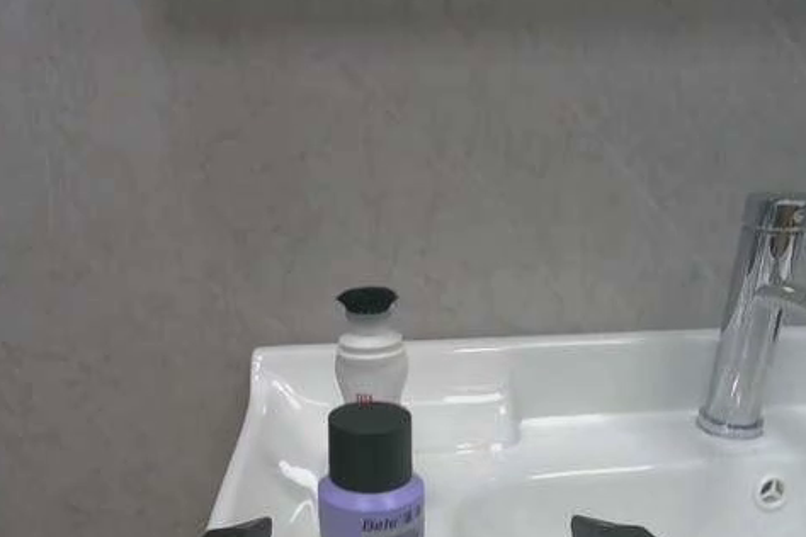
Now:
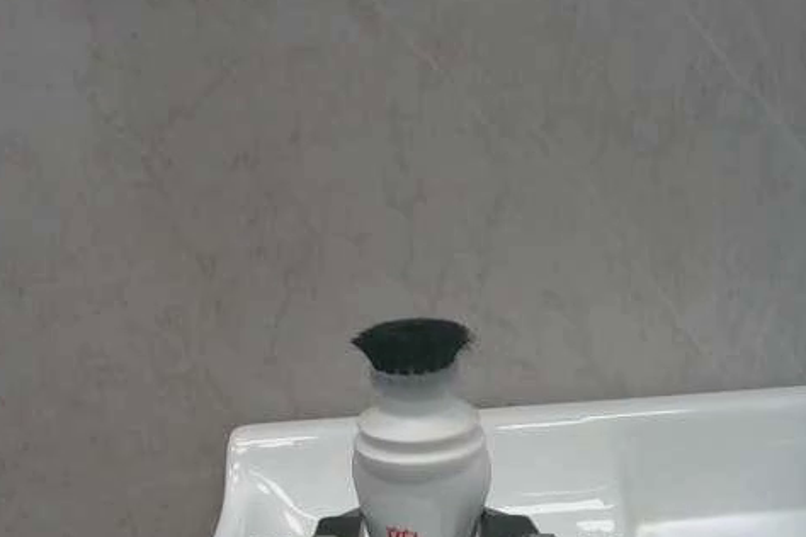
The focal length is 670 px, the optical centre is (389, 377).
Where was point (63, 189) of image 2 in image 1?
[145, 182]
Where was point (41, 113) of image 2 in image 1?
[133, 131]
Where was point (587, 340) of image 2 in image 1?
[493, 296]
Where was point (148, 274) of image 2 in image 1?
[200, 242]
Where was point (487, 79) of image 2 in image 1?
[429, 121]
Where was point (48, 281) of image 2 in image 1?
[130, 244]
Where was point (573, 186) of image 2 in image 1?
[485, 193]
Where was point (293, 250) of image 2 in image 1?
[298, 229]
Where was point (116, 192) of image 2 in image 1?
[181, 186]
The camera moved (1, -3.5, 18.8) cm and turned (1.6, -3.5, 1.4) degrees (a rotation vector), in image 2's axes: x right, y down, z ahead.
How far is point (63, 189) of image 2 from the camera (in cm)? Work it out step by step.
Same point in image 1: (145, 182)
Lens distortion: small
Without the rotation = (145, 182) rotated by (-1.6, 3.5, -1.4) degrees = (188, 211)
Parallax in x = 188 - 63 = 125 px
Pixels from centre = 188 - 389 = -201 px
Depth = (focal length · move right - pixels from centre · move ahead) / parallax = (670 · 1 - (-201) · 18.8) / 125 = (670 - (-3778.8)) / 125 = 4448.8 / 125 = 35.6 cm
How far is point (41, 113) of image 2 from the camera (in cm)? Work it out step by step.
Same point in image 1: (133, 131)
Lens distortion: small
Without the rotation = (133, 131) rotated by (-1.6, 3.5, -1.4) degrees = (176, 163)
Parallax in x = 176 - 41 = 135 px
Pixels from centre = 176 - 389 = -213 px
Depth = (focal length · move right - pixels from centre · move ahead) / parallax = (670 · 1 - (-213) · 18.8) / 135 = (670 - (-4004.4)) / 135 = 4674.4 / 135 = 34.6 cm
